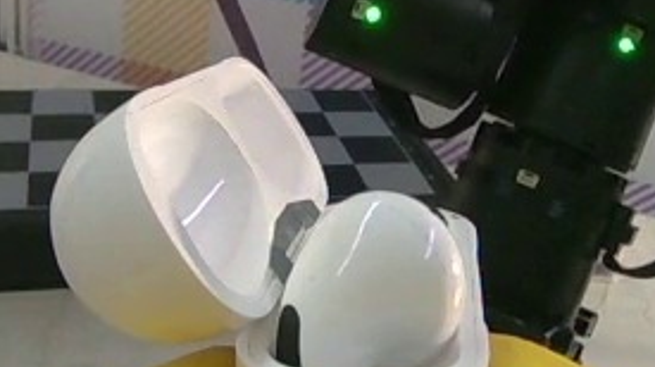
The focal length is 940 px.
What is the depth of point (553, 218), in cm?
30.9
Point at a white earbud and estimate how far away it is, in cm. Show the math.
Position in the image: (375, 294)
Edges: (292, 276), (465, 294)
Size in pixels = √((465 − 292)² + (294 − 276)²) = 174 px
Actual size ≈ 1.5 cm
Depth = focal length × actual size ÷ size in pixels = 940 × 1.5 ÷ 174 = 8.1 cm
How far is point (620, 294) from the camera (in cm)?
56.9
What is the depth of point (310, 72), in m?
0.82
